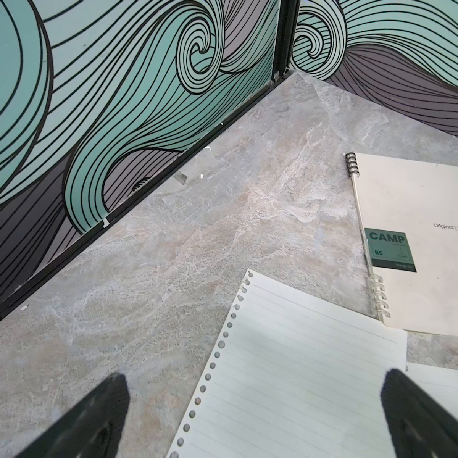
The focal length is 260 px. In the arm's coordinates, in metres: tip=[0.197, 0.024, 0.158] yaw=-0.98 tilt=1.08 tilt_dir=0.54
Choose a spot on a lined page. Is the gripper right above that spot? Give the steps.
Lined page: at (288, 390)
Where the gripper would land: (238, 405)
Offset right in the image: about 0.045 m
Offset up in the image: about 0.012 m
Image right, in the arm's axes = (cos(yaw), sin(yaw)) = (cos(-0.98), sin(-0.98)) = (0.557, -0.830)
Image up, in the arm's axes = (-sin(yaw), cos(yaw)) = (0.830, 0.557)
Move = offset right * image right + offset up * image up = 0.045 * (0.557, -0.830) + 0.012 * (0.830, 0.557) = (0.035, -0.031) m
Target = tip + move = (0.197, 0.024) + (0.035, -0.031) = (0.232, -0.007) m
Distance to move = sqrt(0.035^2 + (-0.031)^2) = 0.047 m
Lined up (within 0.02 m)? 0.047 >= 0.02, so no
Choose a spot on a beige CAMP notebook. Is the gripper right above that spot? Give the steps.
Beige CAMP notebook: at (443, 282)
Where the gripper would land: (238, 405)
Offset right in the image: about 0.240 m
Offset up in the image: about 0.117 m
Image right, in the arm's axes = (cos(yaw), sin(yaw)) = (cos(-0.98), sin(-0.98)) = (0.557, -0.830)
Image up, in the arm's axes = (-sin(yaw), cos(yaw)) = (0.830, 0.557)
Move = offset right * image right + offset up * image up = 0.240 * (0.557, -0.830) + 0.117 * (0.830, 0.557) = (0.231, -0.134) m
Target = tip + move = (0.197, 0.024) + (0.231, -0.134) = (0.428, -0.110) m
Distance to move = sqrt(0.231^2 + (-0.134)^2) = 0.267 m
Lined up (within 0.02 m)? 0.267 >= 0.02, so no
